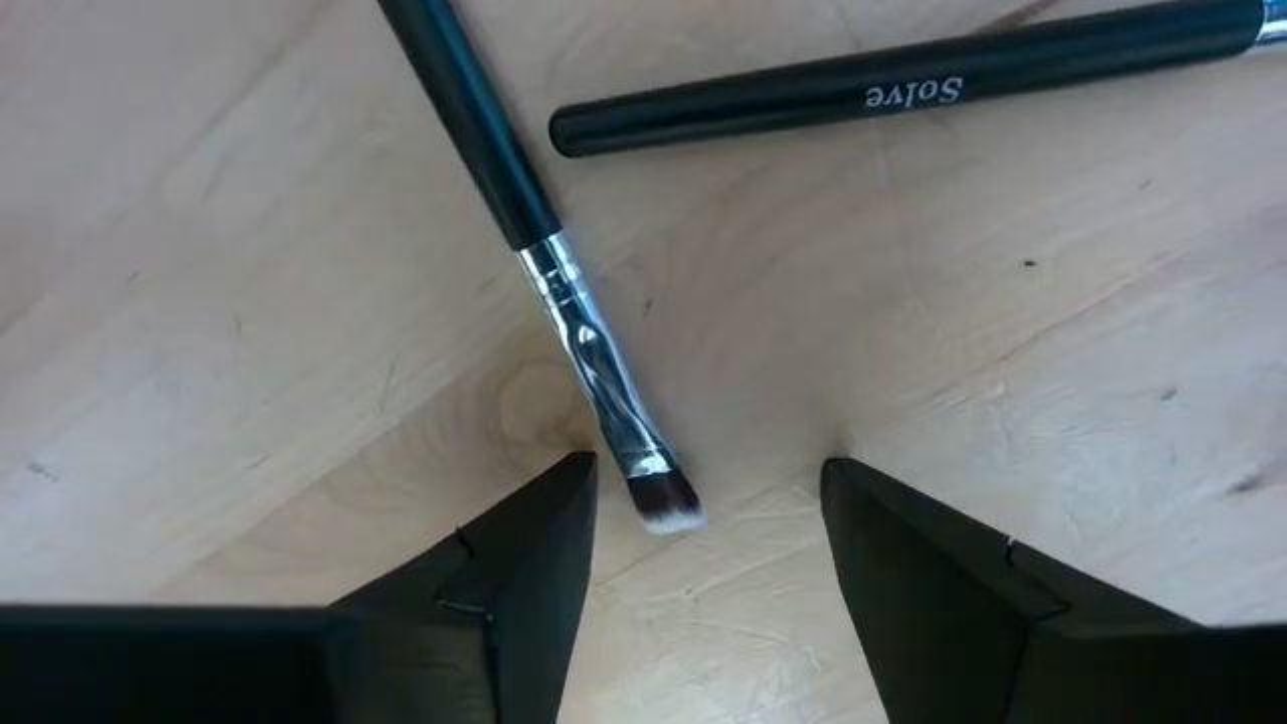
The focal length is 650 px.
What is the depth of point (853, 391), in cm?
8.7
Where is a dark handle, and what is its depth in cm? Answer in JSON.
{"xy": [954, 71], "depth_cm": 7.1}
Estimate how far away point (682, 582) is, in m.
0.101
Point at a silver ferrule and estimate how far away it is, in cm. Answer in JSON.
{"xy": [636, 445], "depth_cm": 9.2}
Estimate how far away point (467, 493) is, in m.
0.097
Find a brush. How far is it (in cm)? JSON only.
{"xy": [475, 123], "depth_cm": 7.5}
